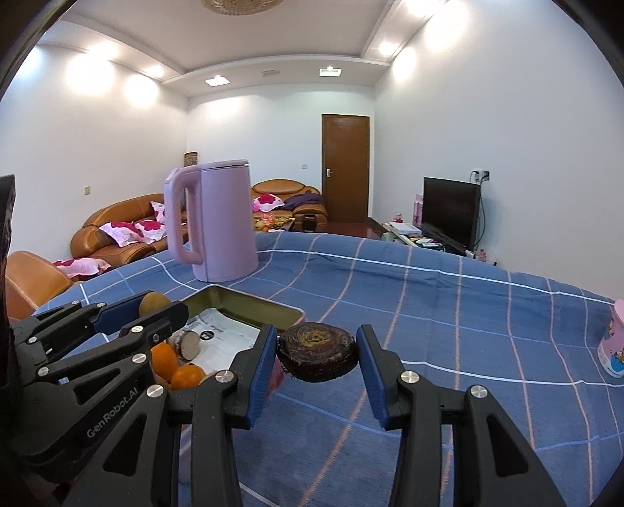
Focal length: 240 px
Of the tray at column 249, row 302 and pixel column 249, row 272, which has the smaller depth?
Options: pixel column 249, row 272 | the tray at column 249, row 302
the tray at column 249, row 302
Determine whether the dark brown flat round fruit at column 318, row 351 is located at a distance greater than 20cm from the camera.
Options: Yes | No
No
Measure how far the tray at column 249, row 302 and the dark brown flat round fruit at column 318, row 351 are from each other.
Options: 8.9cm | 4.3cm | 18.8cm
18.8cm
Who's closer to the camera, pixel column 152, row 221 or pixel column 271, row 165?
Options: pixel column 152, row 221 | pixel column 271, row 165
pixel column 152, row 221
